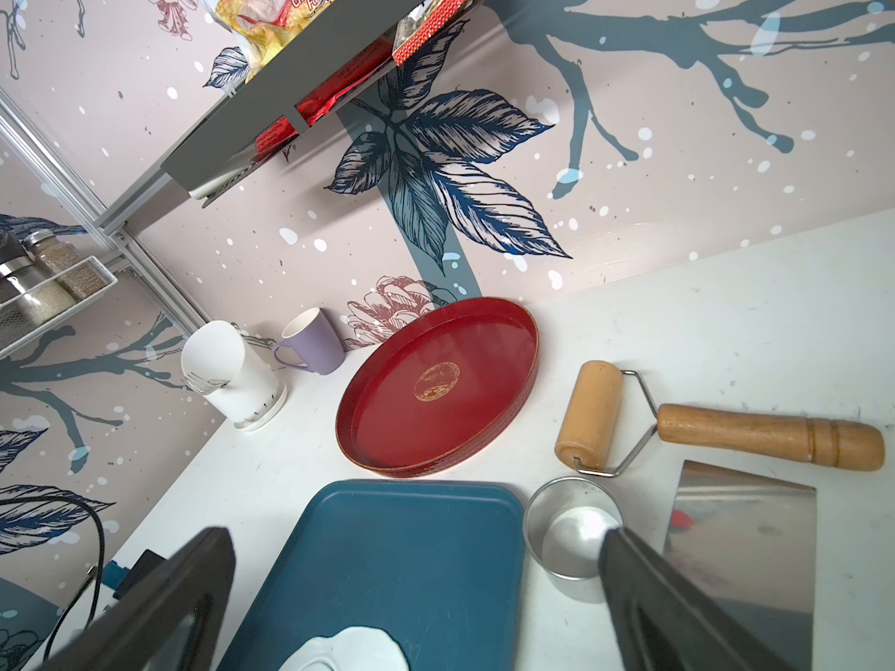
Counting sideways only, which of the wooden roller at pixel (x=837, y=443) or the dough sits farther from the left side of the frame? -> the wooden roller
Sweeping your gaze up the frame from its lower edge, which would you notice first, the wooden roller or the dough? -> the dough
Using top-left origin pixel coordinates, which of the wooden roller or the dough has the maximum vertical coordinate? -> the dough
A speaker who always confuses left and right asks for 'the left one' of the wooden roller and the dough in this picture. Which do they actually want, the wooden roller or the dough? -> the wooden roller
